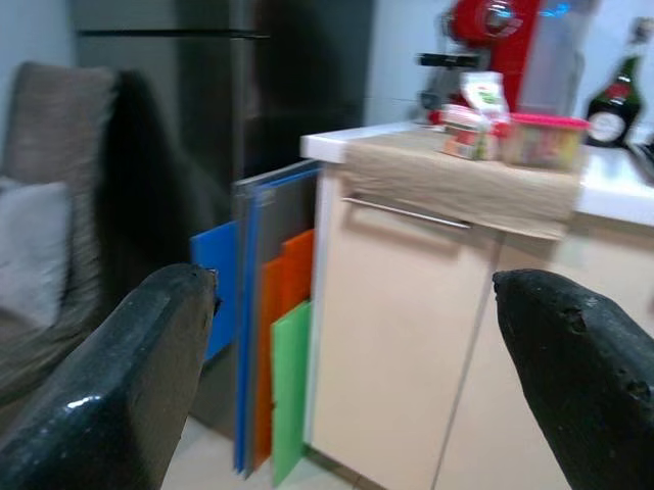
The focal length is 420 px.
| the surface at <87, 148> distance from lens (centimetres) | 82 |
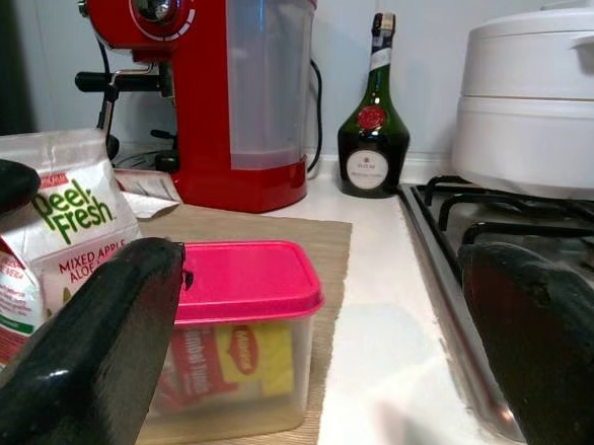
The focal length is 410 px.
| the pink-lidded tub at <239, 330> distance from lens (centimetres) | 16 |
